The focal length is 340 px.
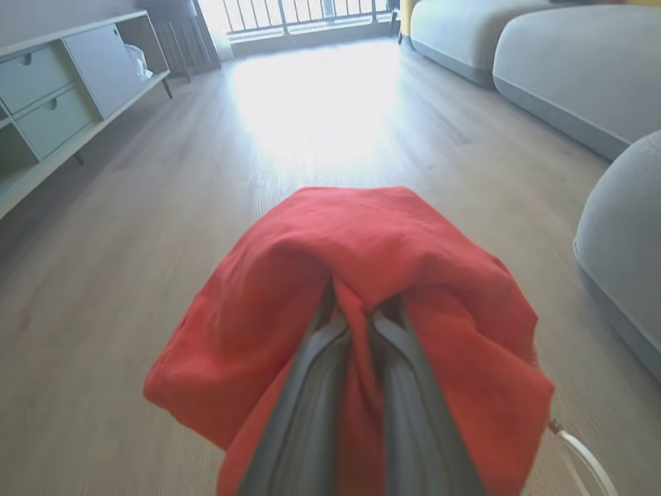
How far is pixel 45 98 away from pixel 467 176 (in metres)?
1.35

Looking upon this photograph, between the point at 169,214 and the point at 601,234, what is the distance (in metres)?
1.10

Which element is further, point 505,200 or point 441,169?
point 441,169

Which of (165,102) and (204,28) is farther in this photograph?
(204,28)

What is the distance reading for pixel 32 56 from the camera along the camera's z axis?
43.13 inches

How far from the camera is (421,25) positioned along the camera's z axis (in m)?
1.96

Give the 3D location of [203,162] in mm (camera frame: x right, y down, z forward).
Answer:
(-482, -326, 1346)

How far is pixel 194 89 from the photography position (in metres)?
2.28

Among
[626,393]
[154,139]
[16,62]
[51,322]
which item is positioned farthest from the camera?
[154,139]

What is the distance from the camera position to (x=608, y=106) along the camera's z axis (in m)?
0.84

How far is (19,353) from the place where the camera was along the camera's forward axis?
2.531 ft

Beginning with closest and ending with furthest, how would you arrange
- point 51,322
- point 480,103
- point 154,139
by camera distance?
point 51,322, point 480,103, point 154,139

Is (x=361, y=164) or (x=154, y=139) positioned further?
(x=154, y=139)

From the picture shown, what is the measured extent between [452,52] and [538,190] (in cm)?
113.6

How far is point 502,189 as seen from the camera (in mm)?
917

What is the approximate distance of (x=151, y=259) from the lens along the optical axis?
0.94 metres

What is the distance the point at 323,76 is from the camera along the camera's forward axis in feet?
6.83

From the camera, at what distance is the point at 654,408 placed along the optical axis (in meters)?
0.45

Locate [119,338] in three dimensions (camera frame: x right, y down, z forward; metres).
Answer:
(-0.435, 0.187, 0.752)

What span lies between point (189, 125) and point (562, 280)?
1.72 meters

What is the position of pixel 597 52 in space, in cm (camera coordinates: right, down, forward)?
(75.4, -55.7, 84.2)

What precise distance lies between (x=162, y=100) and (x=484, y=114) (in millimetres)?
1895

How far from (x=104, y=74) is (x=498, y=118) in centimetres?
159.4
